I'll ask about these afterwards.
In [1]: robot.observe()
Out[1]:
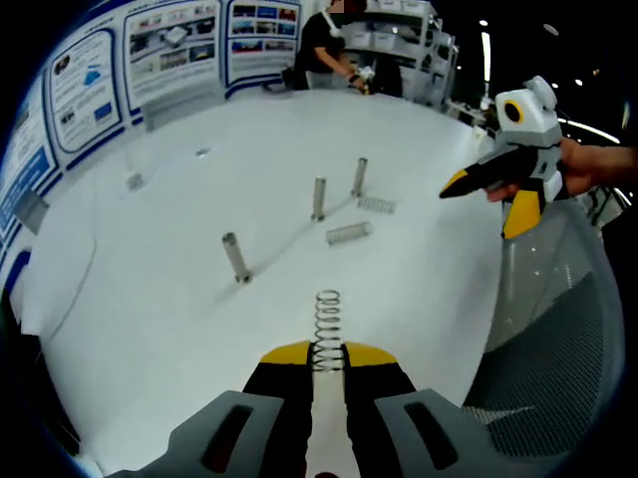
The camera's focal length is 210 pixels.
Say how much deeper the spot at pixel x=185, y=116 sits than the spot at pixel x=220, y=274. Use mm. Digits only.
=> 498
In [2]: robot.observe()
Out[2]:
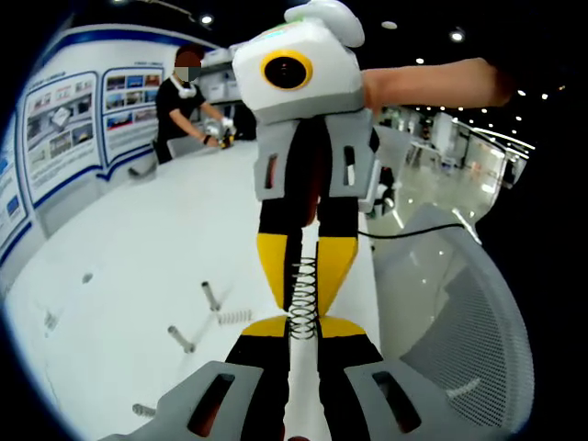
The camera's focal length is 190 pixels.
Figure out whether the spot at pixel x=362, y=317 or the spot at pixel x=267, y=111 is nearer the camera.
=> spot at pixel x=267, y=111
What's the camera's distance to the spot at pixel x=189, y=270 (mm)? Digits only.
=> 315
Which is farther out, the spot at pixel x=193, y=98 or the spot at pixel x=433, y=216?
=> spot at pixel x=193, y=98
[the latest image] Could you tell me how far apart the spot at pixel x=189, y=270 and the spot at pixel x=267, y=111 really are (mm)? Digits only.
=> 315
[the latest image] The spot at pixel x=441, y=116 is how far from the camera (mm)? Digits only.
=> 3644
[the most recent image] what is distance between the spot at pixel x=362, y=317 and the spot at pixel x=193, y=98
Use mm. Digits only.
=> 1572
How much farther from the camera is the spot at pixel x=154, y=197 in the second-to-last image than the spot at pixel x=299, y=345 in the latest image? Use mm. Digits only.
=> 59
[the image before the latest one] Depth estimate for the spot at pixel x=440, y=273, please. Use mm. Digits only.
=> 217
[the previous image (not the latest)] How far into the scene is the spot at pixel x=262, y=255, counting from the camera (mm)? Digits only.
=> 218
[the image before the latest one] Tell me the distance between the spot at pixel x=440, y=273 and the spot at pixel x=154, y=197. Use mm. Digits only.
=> 451
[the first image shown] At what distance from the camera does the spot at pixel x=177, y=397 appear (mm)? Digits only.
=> 110
